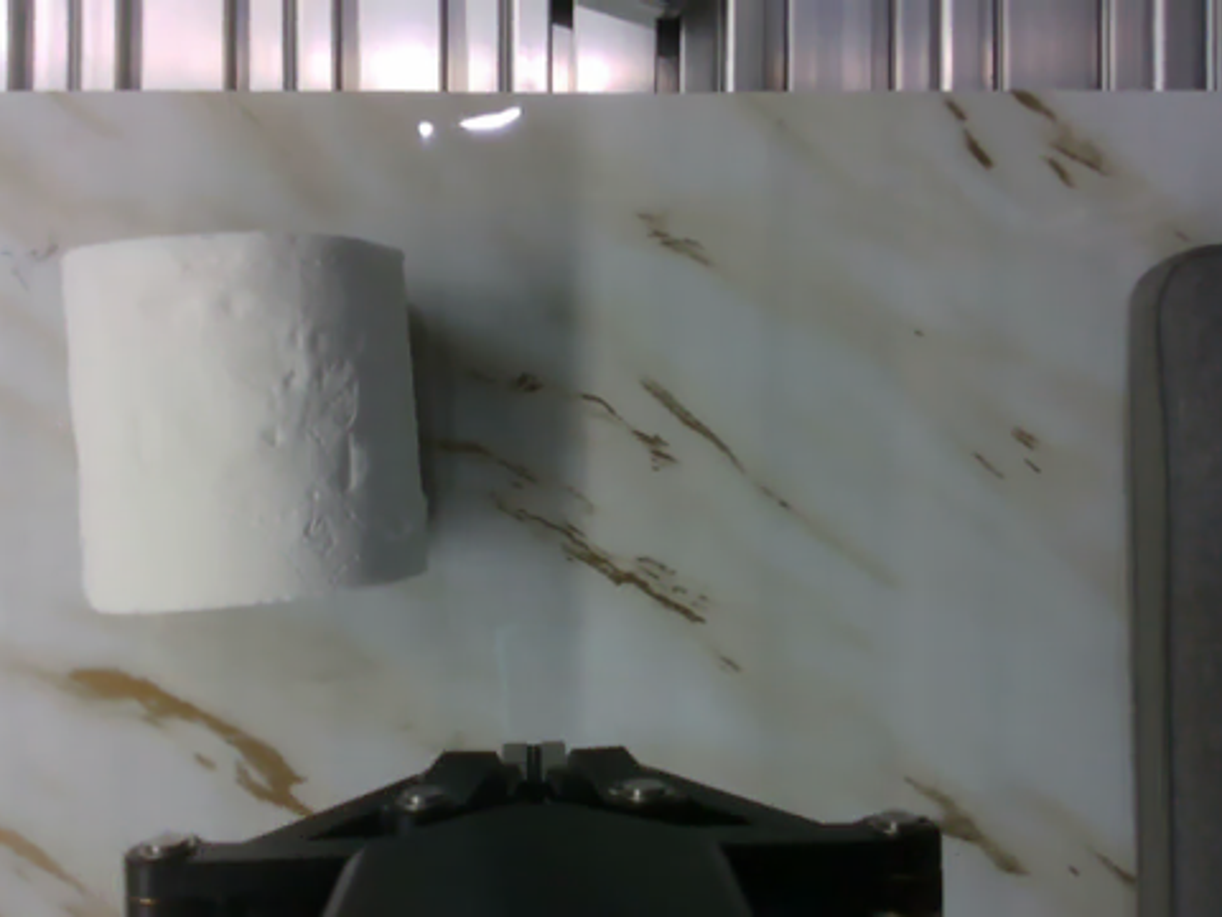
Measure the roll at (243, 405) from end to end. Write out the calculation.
True size ≈ 10.4 cm
Endpoints: (231, 235), (258, 603)
Apparent size = sqrt((258 - 231)^2 + (603 - 235)^2) = 369 px
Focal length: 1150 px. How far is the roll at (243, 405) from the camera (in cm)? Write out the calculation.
Distance from the camera = focal length * true size / apparent size = 1150 * 10.4 / 369 = 32.4 cm
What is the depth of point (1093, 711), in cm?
42.4
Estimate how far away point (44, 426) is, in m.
0.425
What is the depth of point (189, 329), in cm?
32.4
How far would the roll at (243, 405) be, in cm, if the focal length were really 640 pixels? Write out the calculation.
Distance from the camera = focal length * true size / apparent size = 640 * 10.4 / 369 = 18.0 cm
